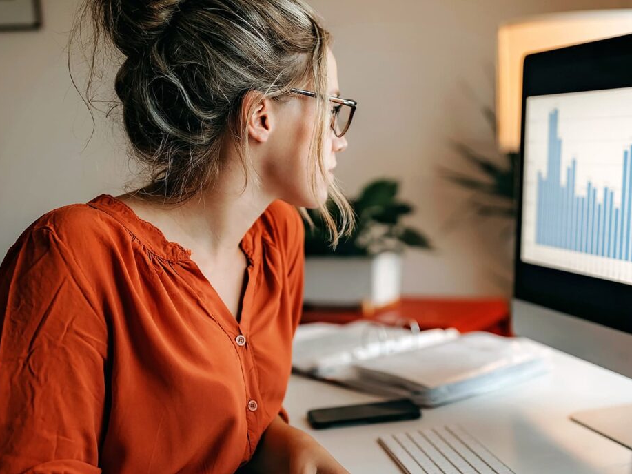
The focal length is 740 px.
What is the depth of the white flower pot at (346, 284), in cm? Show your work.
Opposite edges: (303, 285), (401, 278)
Actual size across the view ≈ 27.6 cm
Apparent size = √((401 − 303)² + (285 − 278)²) = 98 px
Distance = focal length × actual size / apparent size = 740 × 27.6 / 98 = 208.4 cm
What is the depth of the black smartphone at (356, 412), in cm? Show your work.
Opposite edges: (306, 419), (420, 408)
Actual size across the view ≈ 17.0 cm
Apparent size = √((420 − 306)² + (419 − 408)²) = 115 px
Distance = focal length × actual size / apparent size = 740 × 17.0 / 115 = 109.4 cm
